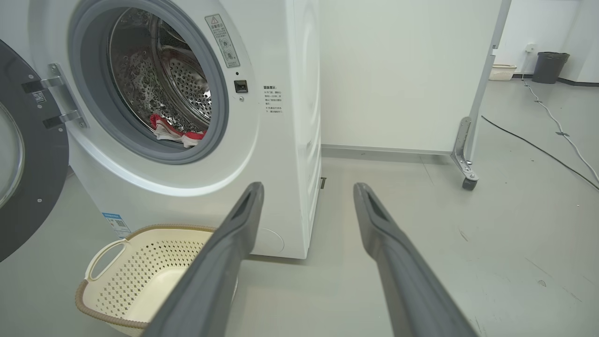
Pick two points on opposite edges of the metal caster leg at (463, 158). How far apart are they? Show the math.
True span ≈ 25.5 cm
Endpoints: (459, 126), (467, 190)
Span in pixels = √((467 - 459)² + (190 - 126)²) = 64 px
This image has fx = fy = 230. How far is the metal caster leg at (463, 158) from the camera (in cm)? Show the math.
Depth = focal length × true span / span in pixels = 230 × 25.5 / 64 = 91.6 cm
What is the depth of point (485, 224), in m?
0.717
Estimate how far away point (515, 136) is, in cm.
124.1
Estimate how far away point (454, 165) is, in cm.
102.1
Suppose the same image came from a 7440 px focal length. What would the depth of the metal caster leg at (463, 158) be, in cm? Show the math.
Depth = focal length × true span / span in pixels = 7440 × 25.5 / 64 = 2964.4 cm
